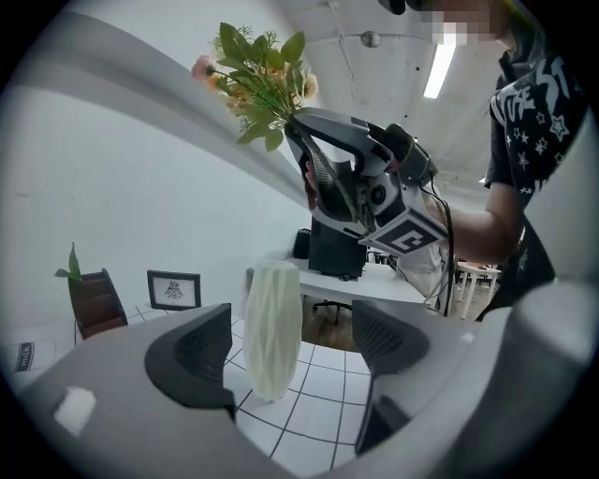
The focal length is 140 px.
From the viewpoint of this shot, is the point at x=346, y=249 under 100 centimetres away?
[A] No
[B] Yes
B
How far does the point at x=240, y=189 sit from the point at x=312, y=336?
[A] 318 centimetres
[B] 1096 centimetres
[C] 172 centimetres
[D] 591 centimetres
C
Can you tell me which is farther away, the point at x=420, y=220 or the point at x=378, y=297?
[A] the point at x=420, y=220
[B] the point at x=378, y=297
B
Could you figure out which of the point at x=240, y=189 and the point at x=220, y=166 is farther away?
[A] the point at x=220, y=166
[B] the point at x=240, y=189
B
Please report the distance between the lens and the point at x=284, y=313.
[A] 13 centimetres
[B] 26 centimetres
A
Find the depth of the point at x=312, y=336.
[A] 37 centimetres
[B] 149 centimetres
[C] 94 centimetres
[D] 59 centimetres
B
